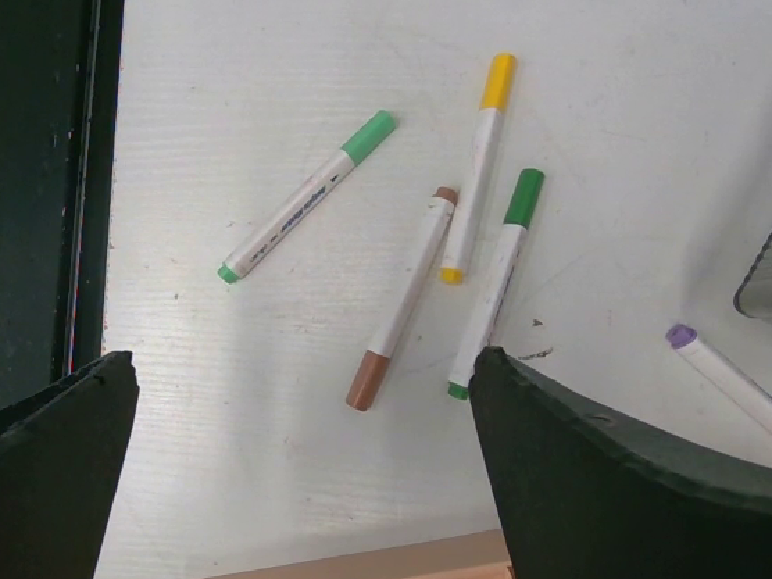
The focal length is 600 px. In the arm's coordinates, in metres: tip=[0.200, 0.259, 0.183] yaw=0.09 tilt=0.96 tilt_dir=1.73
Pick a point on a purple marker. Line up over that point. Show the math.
Purple marker: pixel (706, 358)
Where the gripper would land: (340, 352)
Gap right in the image ~ 0.180 m
Gap up in the image ~ -0.004 m
Image right, in the arm's axes = (cos(yaw), sin(yaw)) = (cos(0.09), sin(0.09)) = (0.996, 0.090)
Image up, in the arm's axes = (-sin(yaw), cos(yaw)) = (-0.090, 0.996)
Move = gap right * image right + gap up * image up = 0.180 * (0.996, 0.090) + (-0.004) * (-0.090, 0.996) = (0.180, 0.012) m
Target = tip + move = (0.200, 0.259) + (0.180, 0.012) = (0.380, 0.271) m
Length of the move = sqrt(0.180**2 + 0.012**2) = 0.180 m
Lined up to begin with (within 0.02 m)? 0.180 >= 0.02, so no
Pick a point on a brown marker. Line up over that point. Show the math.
Brown marker: pixel (374, 365)
Where the gripper would land: (340, 352)
Gap right in the image ~ 0.017 m
Gap up in the image ~ -0.007 m
Image right, in the arm's axes = (cos(yaw), sin(yaw)) = (cos(0.09), sin(0.09)) = (0.996, 0.090)
Image up, in the arm's axes = (-sin(yaw), cos(yaw)) = (-0.090, 0.996)
Move = gap right * image right + gap up * image up = 0.017 * (0.996, 0.090) + (-0.007) * (-0.090, 0.996) = (0.018, -0.005) m
Target = tip + move = (0.200, 0.259) + (0.018, -0.005) = (0.218, 0.254) m
Length of the move = sqrt(0.018**2 + (-0.005)**2) = 0.019 m
Lined up to begin with (within 0.02 m)? 0.019 < 0.02, so yes
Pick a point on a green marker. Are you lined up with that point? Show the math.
Green marker: pixel (378, 128)
Where the gripper would land: (340, 352)
Gap right in the image ~ 0.022 m
Gap up in the image ~ 0.118 m
Image right, in the arm's axes = (cos(yaw), sin(yaw)) = (cos(0.09), sin(0.09)) = (0.996, 0.090)
Image up, in the arm's axes = (-sin(yaw), cos(yaw)) = (-0.090, 0.996)
Move = gap right * image right + gap up * image up = 0.022 * (0.996, 0.090) + 0.118 * (-0.090, 0.996) = (0.011, 0.120) m
Target = tip + move = (0.200, 0.259) + (0.011, 0.120) = (0.211, 0.379) m
Length of the move = sqrt(0.011**2 + 0.120**2) = 0.121 m
Lined up (within 0.02 m)? 0.121 >= 0.02, so no
